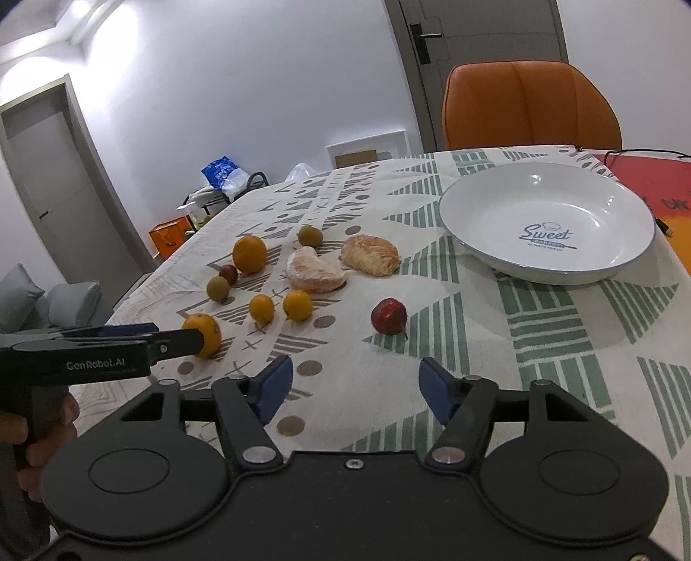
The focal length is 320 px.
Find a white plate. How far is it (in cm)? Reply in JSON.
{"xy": [622, 263], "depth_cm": 15.6}
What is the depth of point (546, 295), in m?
0.211
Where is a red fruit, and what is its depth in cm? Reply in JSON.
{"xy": [389, 316], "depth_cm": 21.8}
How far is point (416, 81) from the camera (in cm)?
140.4
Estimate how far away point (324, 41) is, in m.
1.352
